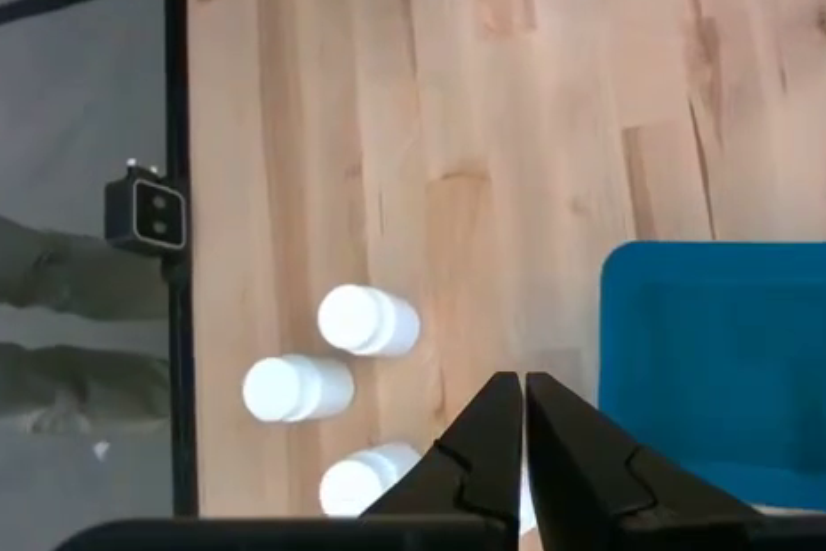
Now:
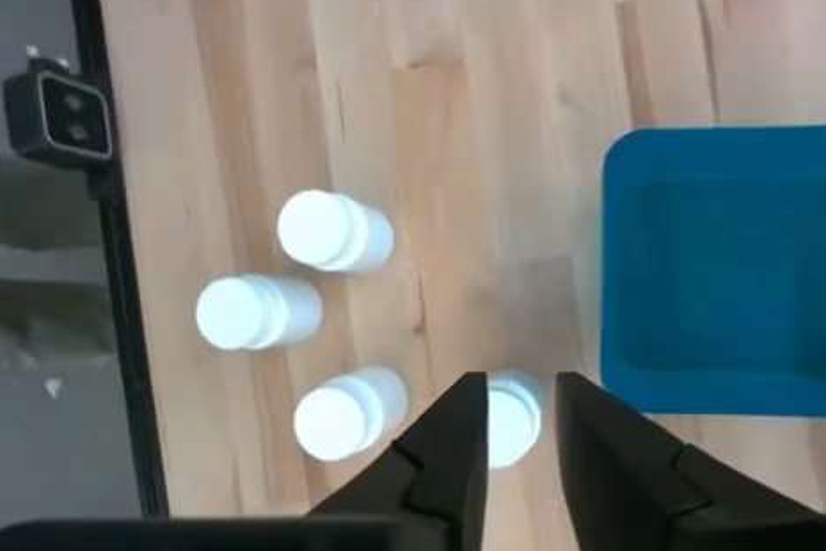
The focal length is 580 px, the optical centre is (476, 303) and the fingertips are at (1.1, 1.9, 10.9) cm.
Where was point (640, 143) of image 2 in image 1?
[638, 251]
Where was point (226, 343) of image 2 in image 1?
[266, 416]
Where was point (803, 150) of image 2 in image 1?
[791, 260]
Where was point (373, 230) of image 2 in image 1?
[401, 321]
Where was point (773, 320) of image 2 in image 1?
[769, 415]
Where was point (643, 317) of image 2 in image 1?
[645, 407]
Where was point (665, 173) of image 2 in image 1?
[664, 276]
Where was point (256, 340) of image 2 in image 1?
[293, 413]
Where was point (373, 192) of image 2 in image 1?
[405, 285]
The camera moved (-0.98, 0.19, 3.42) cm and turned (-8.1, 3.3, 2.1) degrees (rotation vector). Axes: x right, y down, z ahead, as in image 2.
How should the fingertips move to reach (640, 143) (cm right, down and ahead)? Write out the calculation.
Same point in image 1: (638, 251)
Lens distortion: small
With the camera's turn undone = (638, 251) rotated by (8.1, -3.3, -2.1) degrees = (602, 163)
Disparity in x = 602 - 640 = -38 px
Pixels from centre = 602 - 476 = 126 px
Depth = (focal length * move right - pixels from centre * move ahead) / disparity = (580 * (-0.98) - 126 * 3.42) / (-38) = (-568.4 - 430.92) / (-38) = -999.32 / (-38) = 26.3 cm
Right of the camera = (x - centre x) * depth / focal length = (640 - 476) * 26.3 / 580 = 7.4 cm
Down from the camera = (y - centre y) * depth / focal length = (143 - 303) * 26.3 / 580 = -7.3 cm
Offset = (right, down, depth) - fingertips = (7.4, -7.3, 26.3) - (1.1, 1.9, 10.9) = (6.3, -9.2, 15.4) cm
If I closed now, would that point be between the fingertips? no
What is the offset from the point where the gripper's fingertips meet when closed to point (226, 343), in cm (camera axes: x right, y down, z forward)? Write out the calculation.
Same point in image 1: (266, 416)
Lens distortion: small
With the camera's turn undone = (266, 416) rotated by (8.1, -3.3, -2.1) degrees = (234, 342)
Disparity in x = 234 - 226 = 8 px, too small to triangulate
Depth ~ 28.2 cm
Right of the camera = (x - centre x) * depth / focal length = (226 - 476) * 28.2 / 580 = -12.2 cm
Down from the camera = (y - centre y) * depth / focal length = (343 - 303) * 28.2 / 580 = 1.9 cm
Offset = (right, down, depth) - fingertips = (-12.2, 1.9, 28.2) - (1.1, 1.9, 10.9) = (-13.3, 0.0, 17.3) cm
If I closed now, would that point be between the fingertips? no
